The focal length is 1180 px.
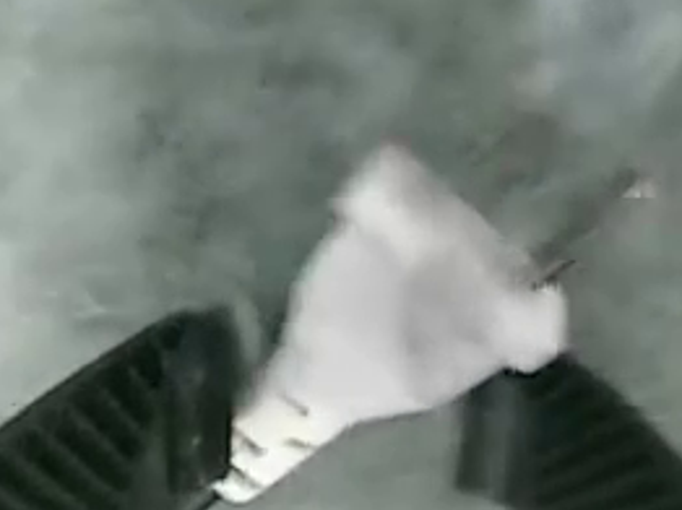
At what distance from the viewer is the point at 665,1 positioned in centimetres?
10.3

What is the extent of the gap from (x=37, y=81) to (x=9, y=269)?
0.02 meters

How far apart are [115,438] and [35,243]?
2.1 centimetres

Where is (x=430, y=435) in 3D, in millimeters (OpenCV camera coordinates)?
(9, 18, 121)

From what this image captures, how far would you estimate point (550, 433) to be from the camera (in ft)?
0.36

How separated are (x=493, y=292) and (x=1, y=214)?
0.05m

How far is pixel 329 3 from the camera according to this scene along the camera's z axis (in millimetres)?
104

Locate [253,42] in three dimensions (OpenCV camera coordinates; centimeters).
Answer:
(-0.8, -1.9, 10.5)

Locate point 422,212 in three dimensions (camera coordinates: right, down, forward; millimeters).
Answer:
(8, -4, 110)

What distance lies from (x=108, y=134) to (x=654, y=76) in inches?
1.98

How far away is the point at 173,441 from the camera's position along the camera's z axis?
112 millimetres

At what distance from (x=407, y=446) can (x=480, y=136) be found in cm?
3.4

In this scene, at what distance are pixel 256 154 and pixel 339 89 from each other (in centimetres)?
1.0

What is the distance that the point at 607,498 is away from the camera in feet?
0.34

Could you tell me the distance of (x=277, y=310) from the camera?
11.4 cm

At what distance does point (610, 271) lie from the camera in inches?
4.48

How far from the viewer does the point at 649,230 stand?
0.367ft

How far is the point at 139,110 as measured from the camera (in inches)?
4.27
